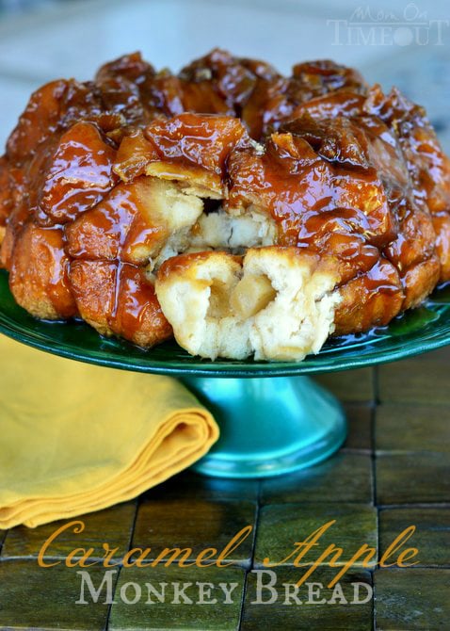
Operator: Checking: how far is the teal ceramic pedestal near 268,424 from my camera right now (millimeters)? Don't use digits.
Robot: Eight hundred fifteen millimetres.
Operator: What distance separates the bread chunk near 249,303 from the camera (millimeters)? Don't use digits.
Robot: Seven hundred eighteen millimetres.
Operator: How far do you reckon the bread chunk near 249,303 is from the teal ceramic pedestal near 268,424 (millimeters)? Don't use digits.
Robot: One hundred seventeen millimetres.
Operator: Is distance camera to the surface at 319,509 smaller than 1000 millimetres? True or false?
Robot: True.
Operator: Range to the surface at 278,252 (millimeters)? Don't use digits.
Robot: Seven hundred two millimetres.
